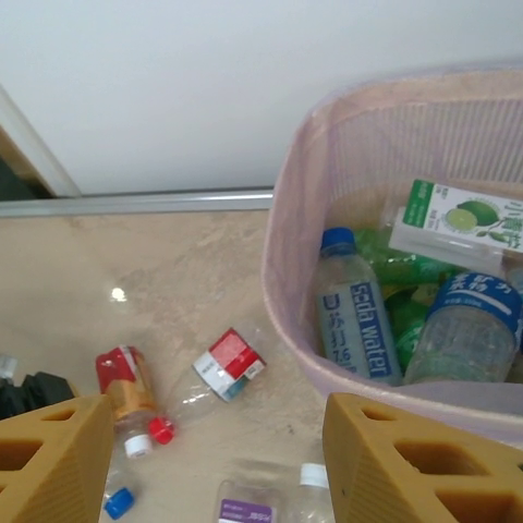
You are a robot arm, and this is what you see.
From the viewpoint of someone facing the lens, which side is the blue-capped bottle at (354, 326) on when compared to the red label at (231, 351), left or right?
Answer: Left
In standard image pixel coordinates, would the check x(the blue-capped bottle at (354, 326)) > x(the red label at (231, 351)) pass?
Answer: Yes
